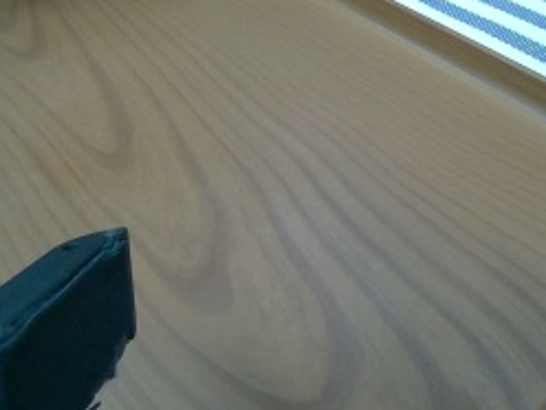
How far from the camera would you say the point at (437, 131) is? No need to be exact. 18 cm
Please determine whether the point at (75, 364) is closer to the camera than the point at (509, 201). Yes
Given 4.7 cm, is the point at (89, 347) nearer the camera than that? No
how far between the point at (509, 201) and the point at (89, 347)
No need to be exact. 14 cm
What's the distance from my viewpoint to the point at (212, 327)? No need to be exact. 14 cm
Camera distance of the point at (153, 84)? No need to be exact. 22 cm
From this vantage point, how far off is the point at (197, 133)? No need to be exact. 20 cm
